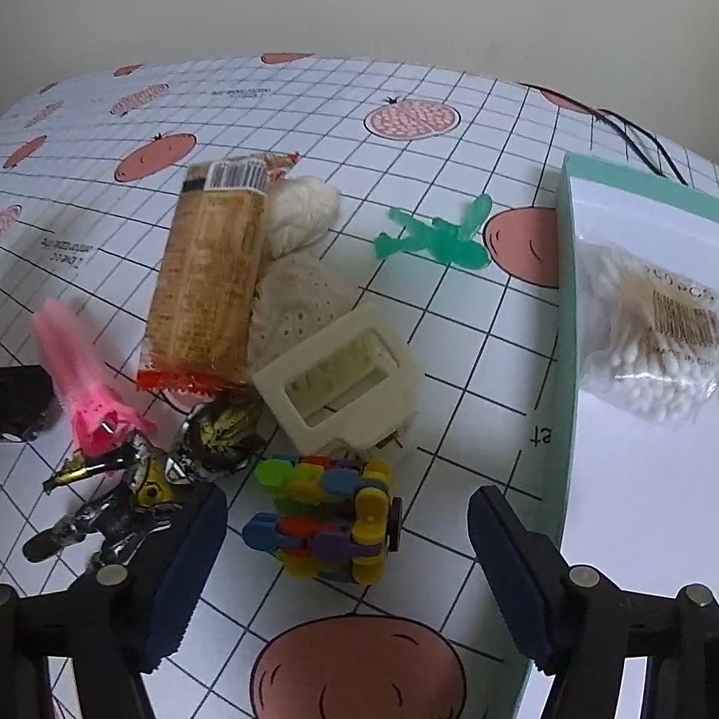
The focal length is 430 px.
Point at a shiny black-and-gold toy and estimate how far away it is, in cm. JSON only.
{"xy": [140, 490], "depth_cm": 12.4}
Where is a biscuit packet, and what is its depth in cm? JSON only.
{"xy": [210, 267], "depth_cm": 14.3}
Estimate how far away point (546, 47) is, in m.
0.290
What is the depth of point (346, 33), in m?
0.377
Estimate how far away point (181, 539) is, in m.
0.080
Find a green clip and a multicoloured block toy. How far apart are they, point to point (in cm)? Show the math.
Green clip: pixel (437, 239), depth ~ 19.0 cm
Multicoloured block toy: pixel (325, 518), depth ~ 11.5 cm
Gap across the image ~ 11.4 cm
Depth gap = 19.0 - 11.5 = 7.5 cm
Total distance = sqrt(gap across the image**2 + depth gap**2) = sqrt(11.4**2 + 7.5**2) = 13.6 cm
